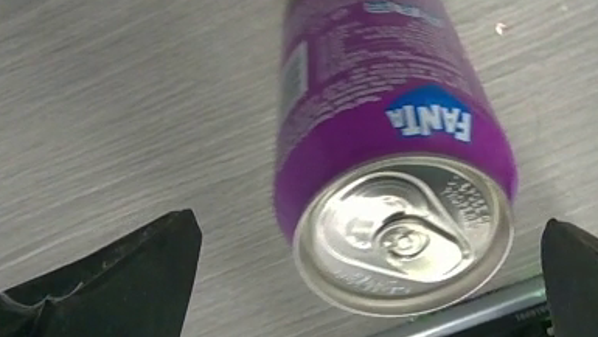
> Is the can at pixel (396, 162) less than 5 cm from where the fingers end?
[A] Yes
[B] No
A
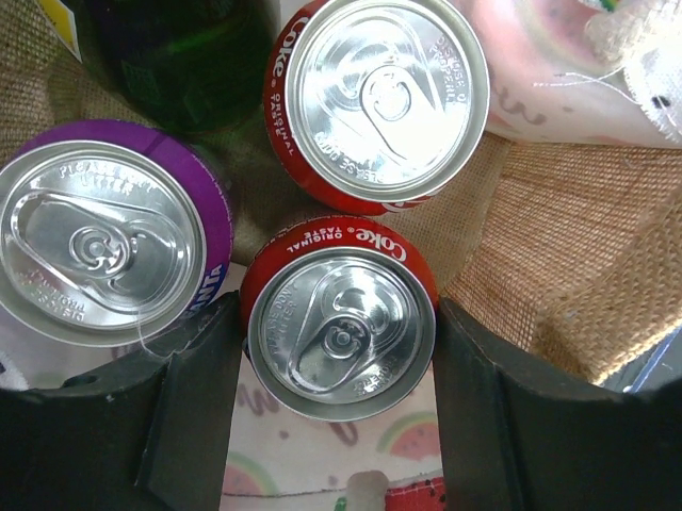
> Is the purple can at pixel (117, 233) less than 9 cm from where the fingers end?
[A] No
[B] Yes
B
